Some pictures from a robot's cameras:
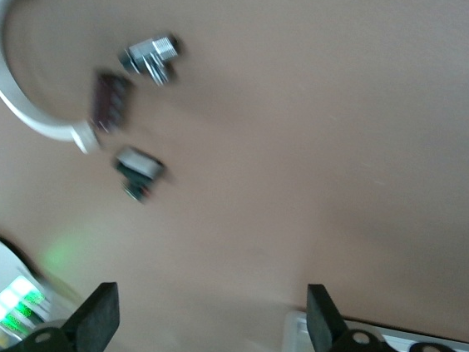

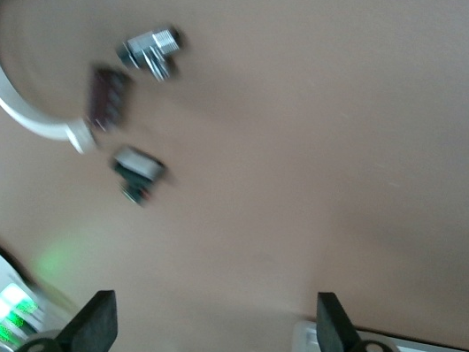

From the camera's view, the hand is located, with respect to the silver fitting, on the right.
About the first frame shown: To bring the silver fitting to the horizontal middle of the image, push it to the right.
